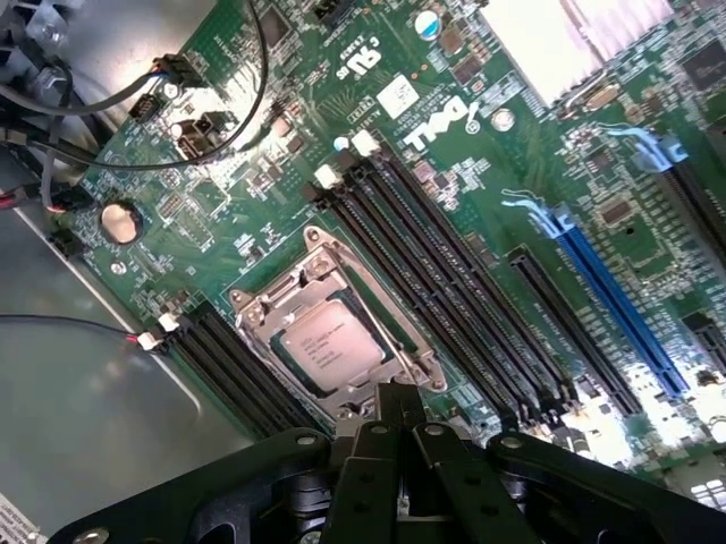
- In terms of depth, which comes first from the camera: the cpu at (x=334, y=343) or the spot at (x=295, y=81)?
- The nearer one is the spot at (x=295, y=81).
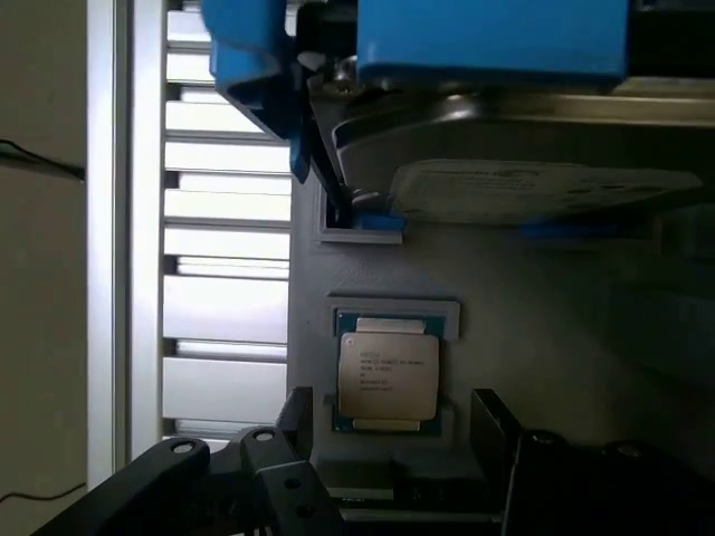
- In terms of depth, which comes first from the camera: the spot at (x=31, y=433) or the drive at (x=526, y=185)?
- The nearer one is the drive at (x=526, y=185).
